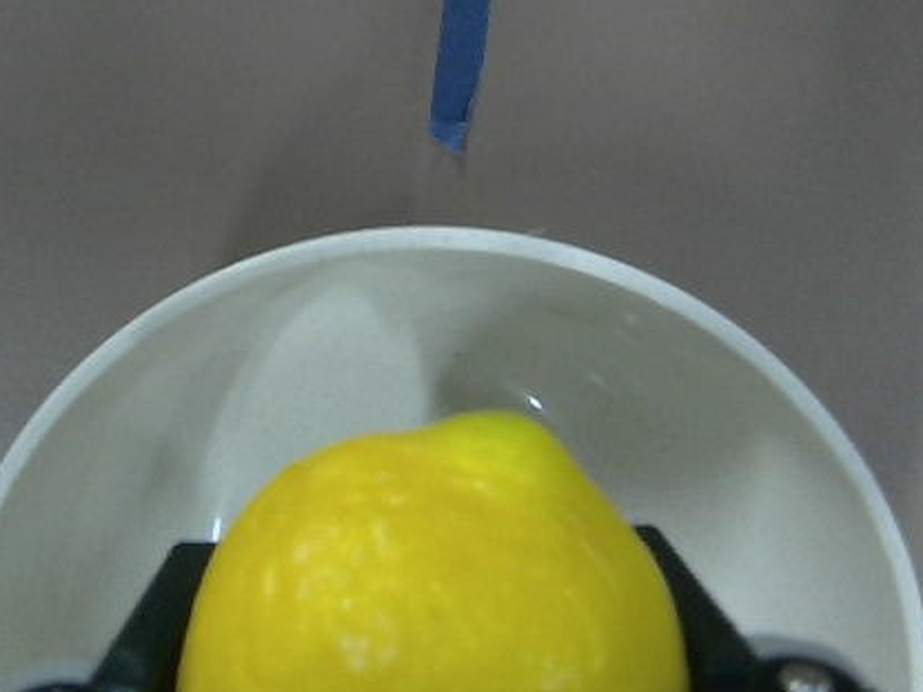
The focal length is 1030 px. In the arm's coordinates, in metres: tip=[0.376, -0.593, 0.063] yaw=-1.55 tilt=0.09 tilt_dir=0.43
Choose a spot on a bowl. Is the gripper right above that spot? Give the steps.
Bowl: pixel (316, 342)
Spot straight below the gripper: (408, 579)
Offset right in the picture ≈ -0.016 m
Offset up in the picture ≈ 0.029 m
Picture right, in the arm's axes = (cos(yaw), sin(yaw)) = (cos(-1.55), sin(-1.55)) = (0.021, -1.000)
Picture up, in the arm's axes = (-sin(yaw), cos(yaw)) = (1.000, 0.021)
Move = offset right * picture right + offset up * picture up = -0.016 * (0.021, -1.000) + 0.029 * (1.000, 0.021) = (0.029, 0.017) m
Goal = tip + move = (0.376, -0.593) + (0.029, 0.017) = (0.405, -0.576) m
Length of the move = sqrt(0.029^2 + 0.017^2) = 0.034 m
Lined up (within 0.02 m)? 0.034 >= 0.02, so no
